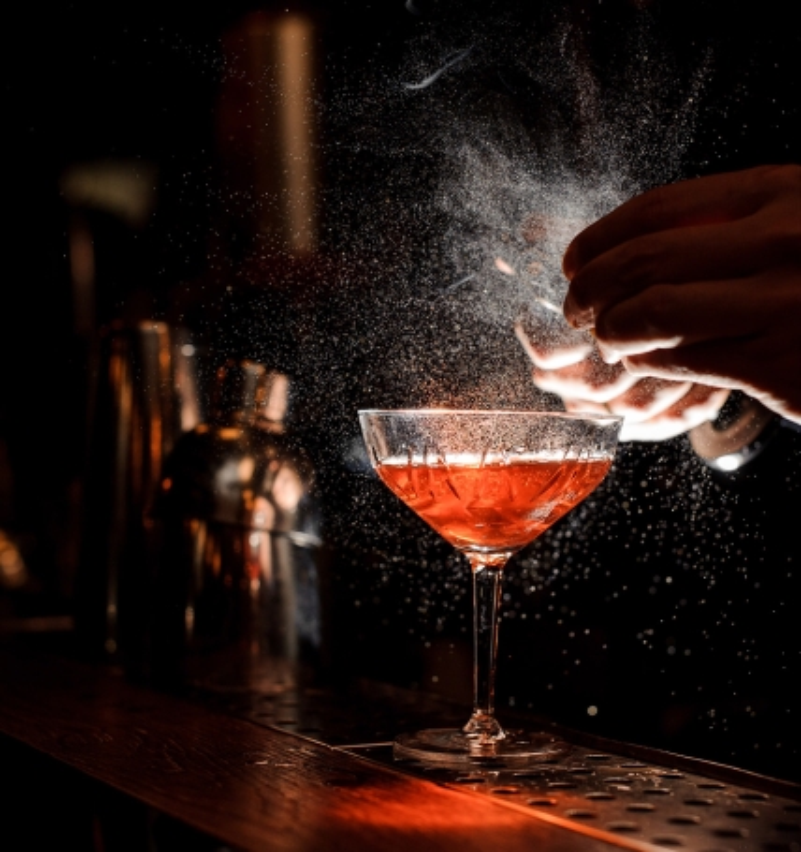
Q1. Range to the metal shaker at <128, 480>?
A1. The depth is 1.07 m.

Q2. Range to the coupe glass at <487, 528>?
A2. The depth is 0.79 m.

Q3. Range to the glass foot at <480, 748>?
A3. The depth is 0.76 m.

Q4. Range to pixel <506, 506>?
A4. The depth is 0.78 m.

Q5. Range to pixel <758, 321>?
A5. The depth is 0.69 m.

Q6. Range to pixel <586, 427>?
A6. The depth is 0.77 m.

